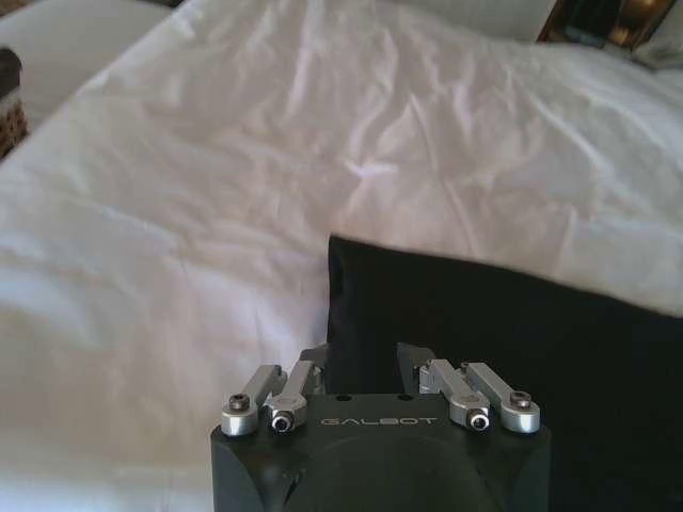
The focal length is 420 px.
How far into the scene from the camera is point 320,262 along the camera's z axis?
15.41 inches

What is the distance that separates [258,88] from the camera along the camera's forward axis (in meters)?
0.63

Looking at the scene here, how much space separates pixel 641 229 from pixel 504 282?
1.147 feet

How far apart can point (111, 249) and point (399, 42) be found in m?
0.93

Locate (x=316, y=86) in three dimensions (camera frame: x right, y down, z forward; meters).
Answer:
(-0.045, -0.286, 0.690)

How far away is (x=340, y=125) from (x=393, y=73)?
26.5 cm

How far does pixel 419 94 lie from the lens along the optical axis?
778 mm

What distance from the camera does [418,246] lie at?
0.45 m

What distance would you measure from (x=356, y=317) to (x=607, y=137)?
0.82 m

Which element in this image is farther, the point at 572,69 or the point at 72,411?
the point at 572,69

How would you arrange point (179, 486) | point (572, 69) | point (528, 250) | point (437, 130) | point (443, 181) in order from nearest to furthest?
1. point (179, 486)
2. point (528, 250)
3. point (443, 181)
4. point (437, 130)
5. point (572, 69)

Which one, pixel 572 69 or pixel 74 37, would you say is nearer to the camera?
pixel 74 37

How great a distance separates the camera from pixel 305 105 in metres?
0.64

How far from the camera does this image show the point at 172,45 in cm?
63.0

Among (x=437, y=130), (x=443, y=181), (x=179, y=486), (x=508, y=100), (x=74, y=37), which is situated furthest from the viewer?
(x=74, y=37)

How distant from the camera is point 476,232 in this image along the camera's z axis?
48.1 centimetres

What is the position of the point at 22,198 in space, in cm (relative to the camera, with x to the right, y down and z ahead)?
(-24.6, -4.8, 32.1)

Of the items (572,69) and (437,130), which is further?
(572,69)

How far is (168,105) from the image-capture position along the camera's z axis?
497mm

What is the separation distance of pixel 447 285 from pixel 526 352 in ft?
0.29

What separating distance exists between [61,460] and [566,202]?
0.65 meters

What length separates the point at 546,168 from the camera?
0.68 metres

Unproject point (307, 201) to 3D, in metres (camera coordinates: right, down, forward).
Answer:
(-0.039, -0.065, 0.459)
